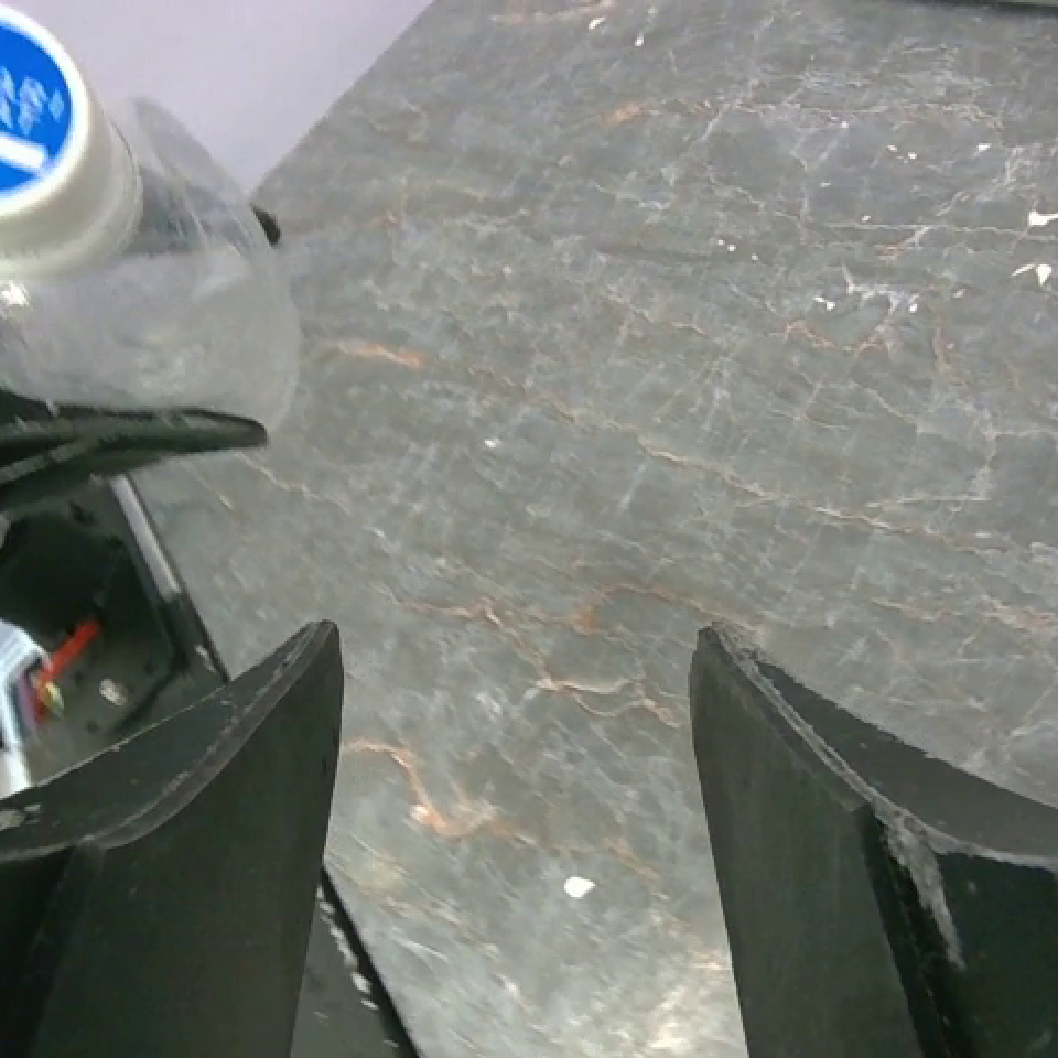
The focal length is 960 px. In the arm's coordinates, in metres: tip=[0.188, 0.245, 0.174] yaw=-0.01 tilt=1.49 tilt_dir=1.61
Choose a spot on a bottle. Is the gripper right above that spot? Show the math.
Bottle: at (106, 276)
Where the gripper would land: (798, 876)
Offset right in the picture ~ -0.041 m
Offset up in the picture ~ 0.047 m
Picture right, in the arm's axes = (cos(yaw), sin(yaw)) = (cos(-0.01), sin(-0.01)) = (1.000, -0.010)
Picture up, in the arm's axes = (-sin(yaw), cos(yaw)) = (0.010, 1.000)
Move = offset right * picture right + offset up * picture up = -0.041 * (1.000, -0.010) + 0.047 * (0.010, 1.000) = (-0.041, 0.047) m
New position = tip + move = (0.188, 0.245) + (-0.041, 0.047) = (0.147, 0.292) m
Length of the move = sqrt((-0.041)**2 + 0.047**2) = 0.062 m
Lined up (within 0.02 m)? 0.062 >= 0.02, so no
